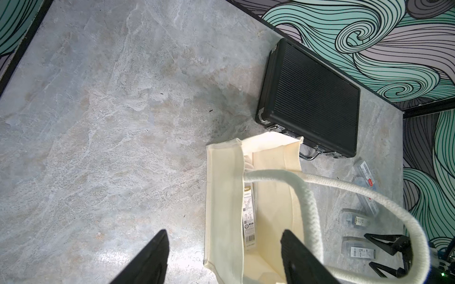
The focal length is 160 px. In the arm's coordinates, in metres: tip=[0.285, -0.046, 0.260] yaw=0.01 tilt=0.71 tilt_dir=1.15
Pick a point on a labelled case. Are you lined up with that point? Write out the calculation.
Labelled case: pixel (248, 216)
Where the gripper would land if it went straight down: (182, 190)
Gap right in the image ~ 0.131 m
Gap up in the image ~ -0.048 m
Image right, in the arm's axes = (cos(yaw), sin(yaw)) = (cos(0.01), sin(0.01)) = (1.000, 0.010)
Image up, in the arm's axes = (-sin(yaw), cos(yaw)) = (-0.010, 1.000)
Move = gap right * image right + gap up * image up = 0.131 * (1.000, 0.010) + (-0.048) * (-0.010, 1.000) = (0.131, -0.047) m
Target = tip + move = (0.285, -0.046) + (0.131, -0.047) = (0.416, -0.093) m
Length of the move = sqrt(0.131**2 + (-0.047)**2) = 0.139 m
Lined up (within 0.02 m)? 0.139 >= 0.02, so no
